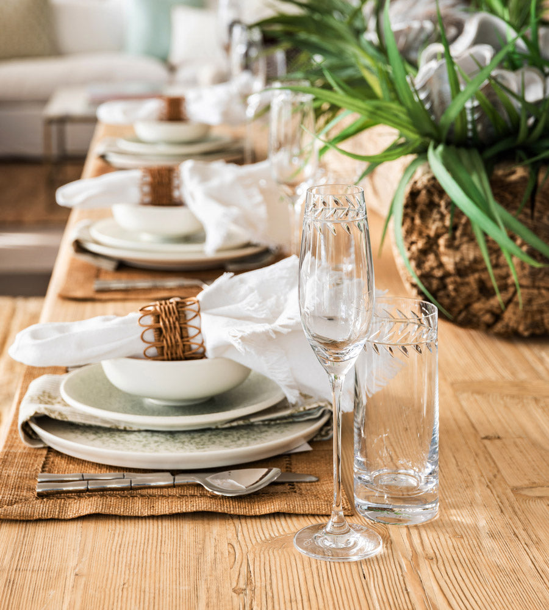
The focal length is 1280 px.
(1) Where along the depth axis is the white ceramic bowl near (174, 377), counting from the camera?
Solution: Looks like 111.1 cm.
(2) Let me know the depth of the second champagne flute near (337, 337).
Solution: Roughly 94.2 cm.
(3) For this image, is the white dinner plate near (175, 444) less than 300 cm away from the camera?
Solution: Yep.
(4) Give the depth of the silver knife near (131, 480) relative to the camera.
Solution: Somewhere near 105.7 cm.
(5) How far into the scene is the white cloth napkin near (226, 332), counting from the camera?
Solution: That's 110.0 cm.
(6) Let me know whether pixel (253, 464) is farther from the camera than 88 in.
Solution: Nope.
